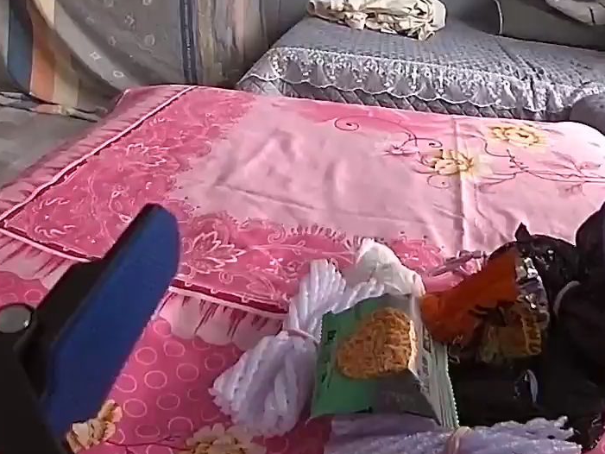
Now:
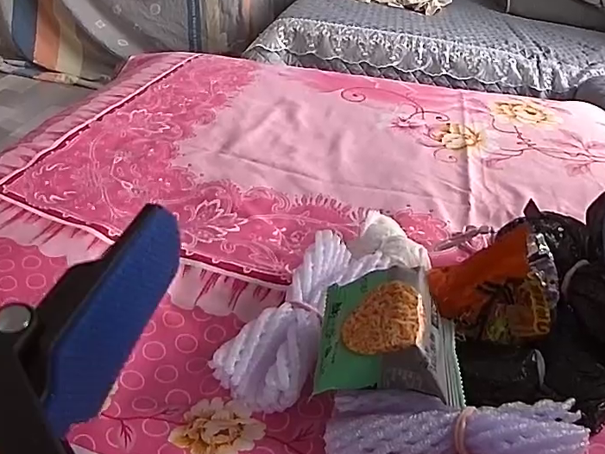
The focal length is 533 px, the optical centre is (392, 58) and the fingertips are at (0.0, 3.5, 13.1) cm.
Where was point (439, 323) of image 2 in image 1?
[432, 347]
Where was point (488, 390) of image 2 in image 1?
[481, 410]
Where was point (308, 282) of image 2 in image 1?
[304, 310]
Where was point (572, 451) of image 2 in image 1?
out of view
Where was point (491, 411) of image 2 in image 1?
[484, 430]
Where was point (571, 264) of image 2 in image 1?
[562, 285]
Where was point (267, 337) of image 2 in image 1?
[265, 364]
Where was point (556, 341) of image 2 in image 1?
[547, 360]
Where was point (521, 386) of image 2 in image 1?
[514, 405]
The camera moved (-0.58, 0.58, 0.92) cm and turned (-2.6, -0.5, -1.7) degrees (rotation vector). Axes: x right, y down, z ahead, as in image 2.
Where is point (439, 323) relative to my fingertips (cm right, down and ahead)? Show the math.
Match in image 1: (432, 347)
Lens distortion: too large to triangulate
Depth ≈ 25.9 cm
Right of the camera ≈ 2.6 cm
Down from the camera ≈ 14.2 cm
Offset = (right, down, depth) − fingertips = (2.6, 14.2, 25.9) − (0.0, 3.5, 13.1) = (2.6, 10.7, 12.8) cm
Between the fingers? no
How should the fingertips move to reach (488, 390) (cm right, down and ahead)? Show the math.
Match in image 1: (481, 410)
Lens distortion: large, but it mostly cancels out here
Without the rotation = (481, 410) rotated by (2.6, 0.5, 1.7) degrees = (473, 379)
Disparity in x = 473 − 488 = -15 px
Pixels from centre = 473 − 392 = 81 px
Depth = (focal length × move right − pixels from centre × move ahead) / disparity = (533 × (-0.58) − 81 × 0.92) / (-15) = (-309.14 − 74.52) / (-15) = -383.66 / (-15) = 25.6 cm
Right of the camera ≈ 5.5 cm
Down from the camera ≈ 18.9 cm
Offset = (right, down, depth) − fingertips = (5.5, 18.9, 25.6) − (0.0, 3.5, 13.1) = (5.5, 15.4, 12.5) cm
Between the fingers? no
